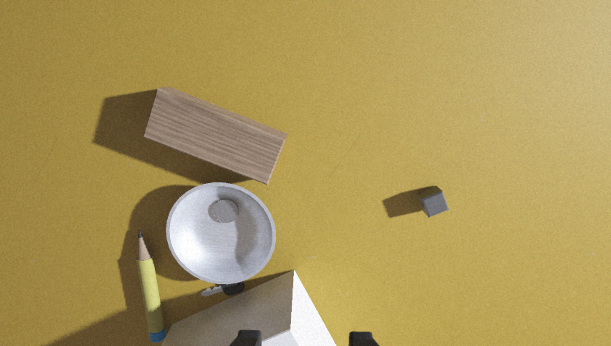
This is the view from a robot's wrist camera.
lateral offset of the bowl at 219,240 from the gripper fingers? Reply in plain English. Centering the tool tip on the bowl calls for a sideways translation of 0.079m left.
To center the gripper on the marker, go left or right? Reply in plain English. From the hand's current position, the marker is to the left.
Teleop check — nudging the hand 0.1m forward, would it still be short of the block at 214,134? yep
State the distance between the gripper fingertips and the coin. Reply in plain English. From the fingertips, the distance to the coin comes to 0.207m.
Euclidean distance, fingertips → the key? Reply in plain English. The key is located 0.234m from the end effector's fingertips.
Give the along-axis distance from the fingertip plane to the bowl. Reply in plain English. The fingertips would draw level with the bowl after a forward move of 0.196m.
How far above or below the gripper's pointing line is the block at 214,134 in the wrist camera image? Reply in plain English. The gripper's vertical error to the block at 214,134, expressed in its own frame, is 0.049m up.
To get my fingers lined up with the block at 214,134, which way and how far do I move sideways? Reply in plain English. The lateral move that lines the hand up with the block at 214,134 is 0.071m left.
